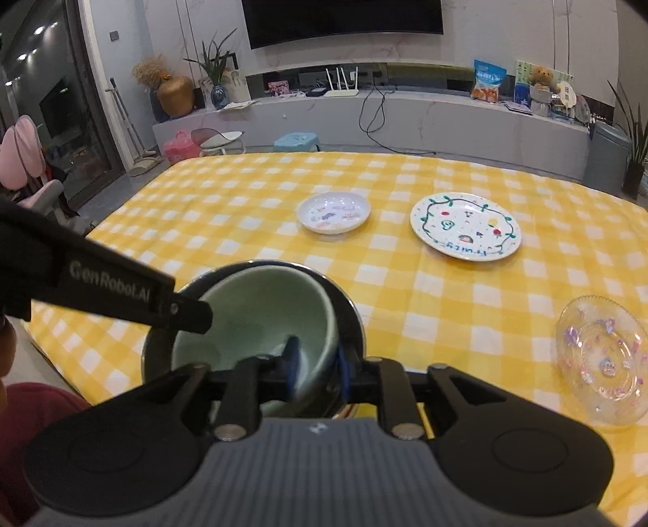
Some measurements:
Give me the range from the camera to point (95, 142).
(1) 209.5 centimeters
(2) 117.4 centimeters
1
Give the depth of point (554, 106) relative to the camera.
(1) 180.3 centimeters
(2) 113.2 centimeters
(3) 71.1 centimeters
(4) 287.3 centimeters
2
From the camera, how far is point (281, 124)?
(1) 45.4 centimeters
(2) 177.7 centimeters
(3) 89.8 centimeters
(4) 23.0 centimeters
2
